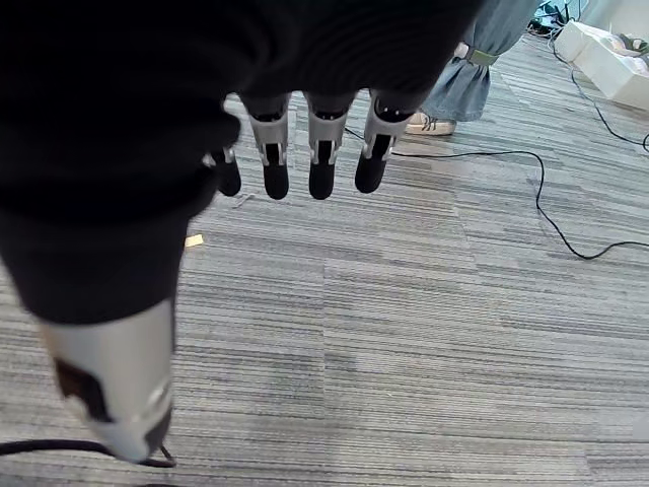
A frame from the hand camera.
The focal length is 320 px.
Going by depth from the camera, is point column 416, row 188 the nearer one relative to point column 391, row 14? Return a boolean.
false

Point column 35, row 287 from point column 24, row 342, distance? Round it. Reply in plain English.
Measured point to point, point column 35, row 287 and point column 24, row 342 are 65 cm apart.

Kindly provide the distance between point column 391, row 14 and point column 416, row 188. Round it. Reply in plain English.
A string stretched from point column 391, row 14 to point column 416, row 188 would measure 96 cm.

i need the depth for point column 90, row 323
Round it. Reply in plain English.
From the lens, point column 90, row 323 is about 7 cm away.

